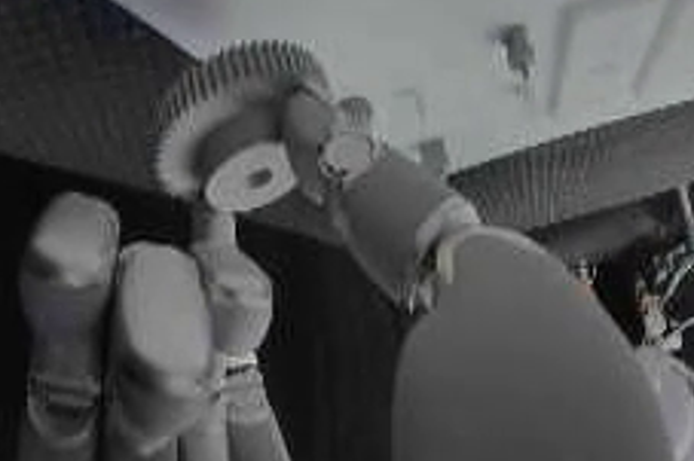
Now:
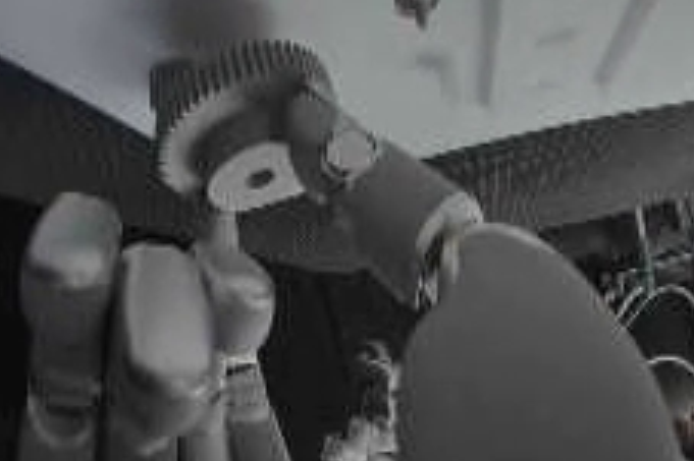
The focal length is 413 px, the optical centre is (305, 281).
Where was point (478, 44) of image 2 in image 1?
[549, 77]
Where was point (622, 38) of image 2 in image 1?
[647, 63]
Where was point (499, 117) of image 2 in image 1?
[562, 123]
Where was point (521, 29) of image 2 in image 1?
[579, 68]
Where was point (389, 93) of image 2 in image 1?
[487, 112]
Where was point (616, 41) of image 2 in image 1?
[643, 65]
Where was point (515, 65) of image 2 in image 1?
[574, 89]
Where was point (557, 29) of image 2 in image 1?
[602, 64]
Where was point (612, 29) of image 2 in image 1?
[640, 59]
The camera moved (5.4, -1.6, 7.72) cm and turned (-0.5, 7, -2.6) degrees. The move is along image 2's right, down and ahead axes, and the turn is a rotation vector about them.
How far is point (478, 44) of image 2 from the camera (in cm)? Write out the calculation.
Same point in image 1: (549, 77)
Lens distortion: too large to triangulate
Depth by eye ≈ 15.3 cm
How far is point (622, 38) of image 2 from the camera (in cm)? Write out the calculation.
Same point in image 1: (647, 63)
Lens distortion: too large to triangulate
Depth by eye ≈ 13.8 cm
